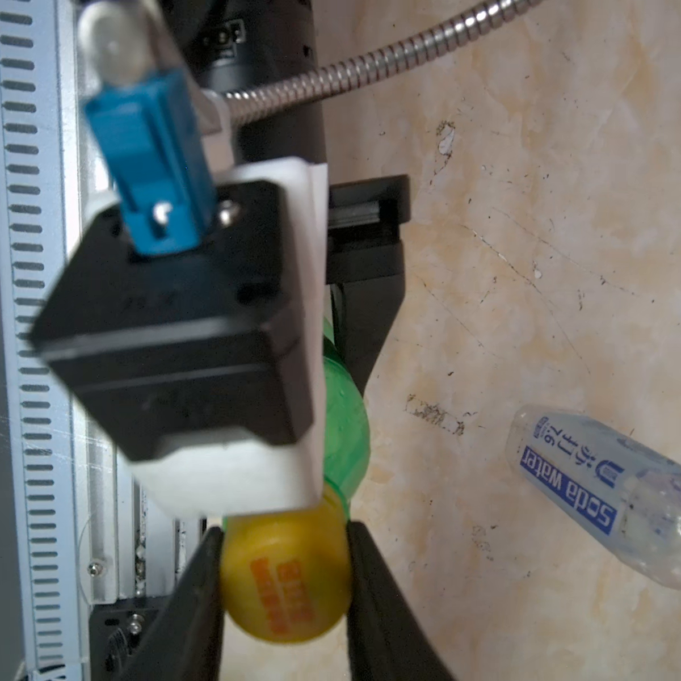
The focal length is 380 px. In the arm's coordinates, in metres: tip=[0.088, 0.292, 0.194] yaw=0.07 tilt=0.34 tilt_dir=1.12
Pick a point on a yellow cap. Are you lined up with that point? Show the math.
Yellow cap: at (286, 580)
Spot straight below the gripper: (288, 552)
Error right in the picture ≈ -0.004 m
Error up in the picture ≈ 0.006 m, ignoring height (the point only appears below the landing spot because of the viewpoint)
Picture right, in the arm's axes = (cos(yaw), sin(yaw)) = (cos(0.07), sin(0.07)) = (0.998, 0.070)
Picture up, in the arm's axes = (-sin(yaw), cos(yaw)) = (-0.070, 0.998)
Move = error right × picture right + error up × picture up = -0.004 × (0.998, 0.070) + 0.006 × (-0.070, 0.998) = (-0.004, 0.006) m
New position = tip + move = (0.088, 0.292) + (-0.004, 0.006) = (0.084, 0.298) m
Length of the move = √((-0.004)² + 0.006²) = 0.007 m
Lined up (within 0.02 m)? 0.007 < 0.02, so yes
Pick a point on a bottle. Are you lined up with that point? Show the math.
Bottle: at (344, 424)
Spot straight below the gripper: (288, 552)
Error right in the picture ≈ 0.024 m
Error up in the picture ≈ 0.016 m
Picture right, in the arm's axes = (cos(yaw), sin(yaw)) = (cos(0.07), sin(0.07)) = (0.998, 0.070)
Picture up, in the arm's axes = (-sin(yaw), cos(yaw)) = (-0.070, 0.998)
Move = error right × picture right + error up × picture up = 0.024 × (0.998, 0.070) + 0.016 × (-0.070, 0.998) = (0.023, 0.018) m
New position = tip + move = (0.088, 0.292) + (0.023, 0.018) = (0.111, 0.310) m
Length of the move = √(0.023² + 0.018²) = 0.029 m
Lined up (within 0.02 m)? 0.029 ≥ 0.02, so no
